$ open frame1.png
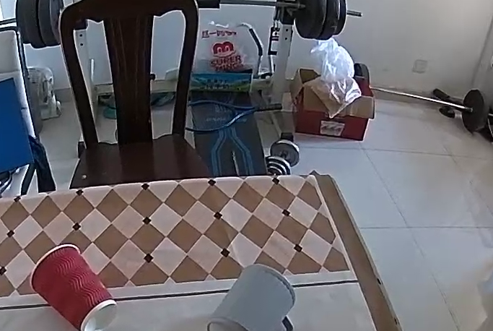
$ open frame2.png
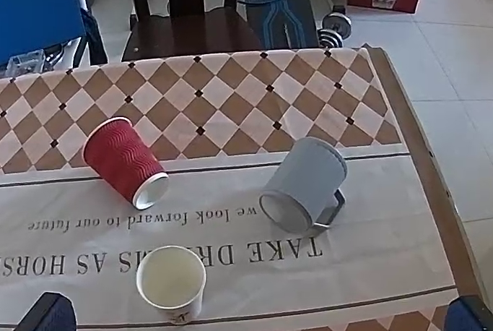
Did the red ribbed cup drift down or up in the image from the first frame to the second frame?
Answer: up
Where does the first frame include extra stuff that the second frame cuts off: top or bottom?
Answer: top
